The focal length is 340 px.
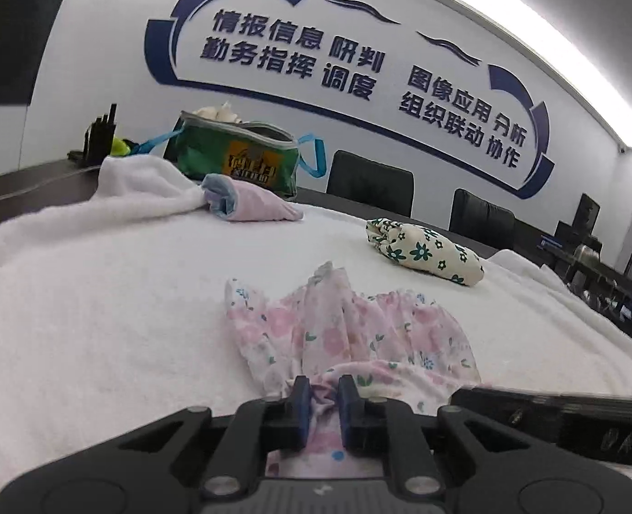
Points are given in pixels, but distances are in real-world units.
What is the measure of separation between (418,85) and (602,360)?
2696mm

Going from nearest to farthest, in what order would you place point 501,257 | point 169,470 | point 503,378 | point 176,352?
point 169,470 → point 176,352 → point 503,378 → point 501,257

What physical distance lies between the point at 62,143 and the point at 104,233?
109.97 inches

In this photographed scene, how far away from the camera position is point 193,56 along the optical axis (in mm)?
2180

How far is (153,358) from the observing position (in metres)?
0.164

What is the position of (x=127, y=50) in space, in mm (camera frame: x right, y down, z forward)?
(-1492, -1723, 2037)

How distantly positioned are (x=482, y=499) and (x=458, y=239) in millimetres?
1098

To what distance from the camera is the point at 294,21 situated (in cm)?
219.7

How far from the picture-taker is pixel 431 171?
2.765m

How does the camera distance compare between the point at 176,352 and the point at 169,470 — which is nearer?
the point at 169,470

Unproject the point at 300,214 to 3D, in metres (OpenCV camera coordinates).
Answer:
(-0.027, -0.073, 0.570)

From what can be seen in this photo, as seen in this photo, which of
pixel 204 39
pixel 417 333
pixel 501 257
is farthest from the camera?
pixel 204 39

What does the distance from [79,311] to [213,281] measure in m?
0.117

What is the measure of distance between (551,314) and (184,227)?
0.602m

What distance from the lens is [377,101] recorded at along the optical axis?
2.511 meters

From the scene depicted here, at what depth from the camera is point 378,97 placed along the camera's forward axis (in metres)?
2.501

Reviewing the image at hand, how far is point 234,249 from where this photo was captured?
359 millimetres

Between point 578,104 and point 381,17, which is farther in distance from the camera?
point 578,104

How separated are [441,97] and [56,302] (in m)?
3.031

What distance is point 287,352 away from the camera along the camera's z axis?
172 mm

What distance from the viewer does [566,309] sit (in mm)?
580

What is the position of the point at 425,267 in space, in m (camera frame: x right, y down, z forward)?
(0.159, 0.012, 0.476)

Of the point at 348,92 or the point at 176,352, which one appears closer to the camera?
the point at 176,352
